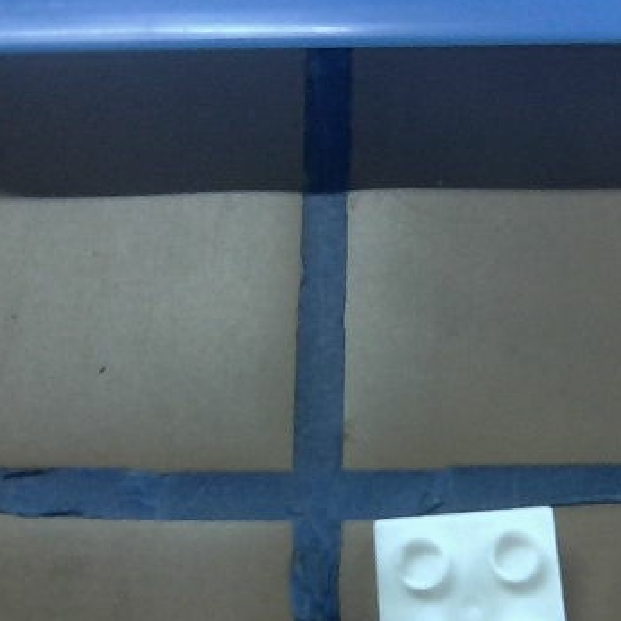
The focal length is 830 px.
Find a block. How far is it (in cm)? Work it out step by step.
Pixel: (472, 616)
Opposite edges: (382, 616), (562, 602)
Size in pixels = √((562 - 382)² + (616 - 602)²) = 181 px
Actual size ≈ 3.2 cm
Depth = focal length × actual size / size in pixels = 830 × 3.2 / 181 = 14.7 cm
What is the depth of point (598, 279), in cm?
18.0
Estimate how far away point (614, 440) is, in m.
0.171
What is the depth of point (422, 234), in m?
0.182
